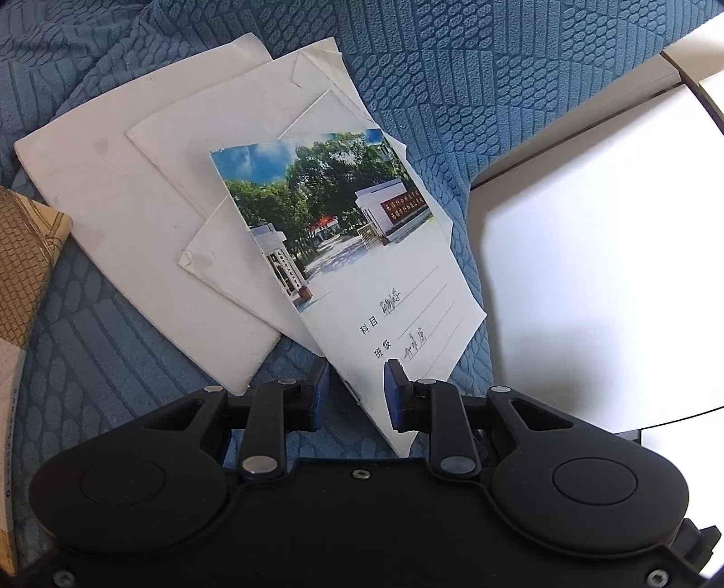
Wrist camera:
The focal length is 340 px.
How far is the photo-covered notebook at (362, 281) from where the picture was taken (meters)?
around 0.21 m
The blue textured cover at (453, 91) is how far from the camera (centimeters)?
around 27 cm
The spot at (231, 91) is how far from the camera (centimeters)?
around 19 cm
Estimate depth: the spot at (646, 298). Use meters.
around 0.26 m
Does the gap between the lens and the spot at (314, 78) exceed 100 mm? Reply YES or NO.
YES
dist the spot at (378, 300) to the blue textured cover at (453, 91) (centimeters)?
around 21 cm
